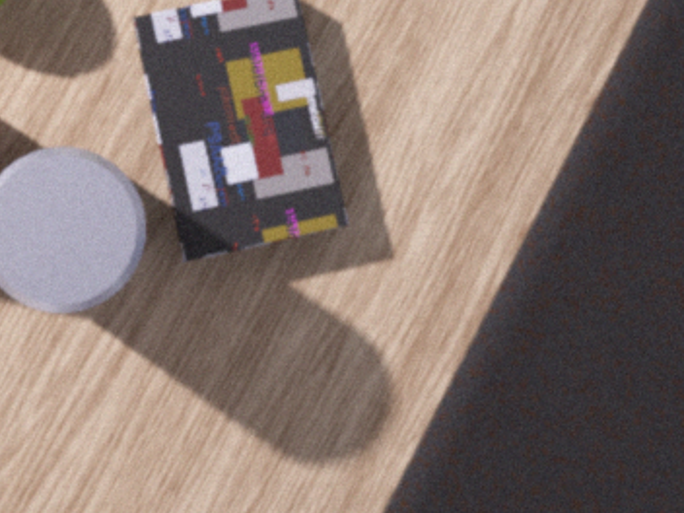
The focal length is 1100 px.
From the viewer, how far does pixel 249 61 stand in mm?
577

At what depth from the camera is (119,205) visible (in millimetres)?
484

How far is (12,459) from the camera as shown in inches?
23.12

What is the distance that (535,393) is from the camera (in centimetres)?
136.1
